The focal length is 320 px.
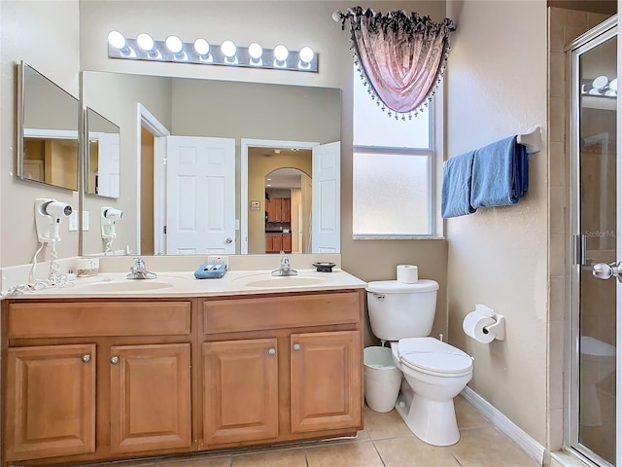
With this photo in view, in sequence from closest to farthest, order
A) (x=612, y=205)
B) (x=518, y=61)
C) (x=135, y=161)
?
1. (x=612, y=205)
2. (x=518, y=61)
3. (x=135, y=161)

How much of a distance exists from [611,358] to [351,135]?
178 cm

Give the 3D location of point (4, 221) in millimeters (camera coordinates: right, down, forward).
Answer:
(-1303, -52, 1378)

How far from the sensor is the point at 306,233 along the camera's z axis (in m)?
2.14

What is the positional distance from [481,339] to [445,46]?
6.14 feet

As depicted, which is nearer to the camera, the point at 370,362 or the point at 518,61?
the point at 518,61

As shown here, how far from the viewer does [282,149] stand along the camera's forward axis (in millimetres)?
2092

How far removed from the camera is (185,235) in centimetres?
203

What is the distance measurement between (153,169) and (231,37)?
99 cm

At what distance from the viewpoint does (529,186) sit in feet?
5.24

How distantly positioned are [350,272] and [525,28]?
5.31 ft

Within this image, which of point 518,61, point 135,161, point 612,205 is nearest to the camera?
point 612,205

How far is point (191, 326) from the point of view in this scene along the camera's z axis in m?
1.47

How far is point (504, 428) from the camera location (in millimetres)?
1738

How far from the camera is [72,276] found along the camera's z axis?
5.61 feet

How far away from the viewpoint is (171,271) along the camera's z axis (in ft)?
6.59

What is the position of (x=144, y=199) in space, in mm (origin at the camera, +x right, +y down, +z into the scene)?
(-1032, -208, 2008)

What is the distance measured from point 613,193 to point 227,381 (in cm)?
191

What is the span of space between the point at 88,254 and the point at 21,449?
0.97 metres

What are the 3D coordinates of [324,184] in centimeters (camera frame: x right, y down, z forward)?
(9, -32, 214)

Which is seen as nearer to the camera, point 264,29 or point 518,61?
point 518,61

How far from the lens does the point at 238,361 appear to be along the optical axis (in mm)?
1505

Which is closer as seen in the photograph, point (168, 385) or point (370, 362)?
point (168, 385)
